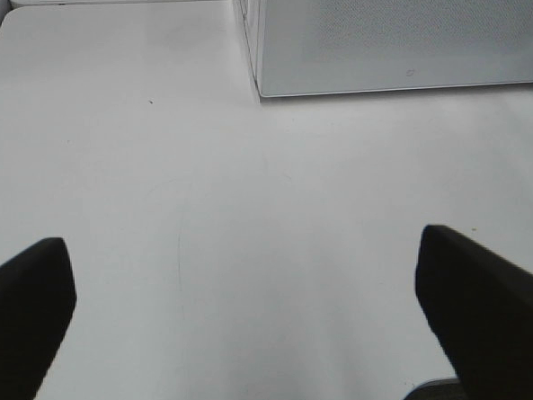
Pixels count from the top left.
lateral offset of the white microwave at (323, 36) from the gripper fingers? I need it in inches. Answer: 3.4 inches right
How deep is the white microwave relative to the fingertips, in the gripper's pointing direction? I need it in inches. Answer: ~15.1 inches
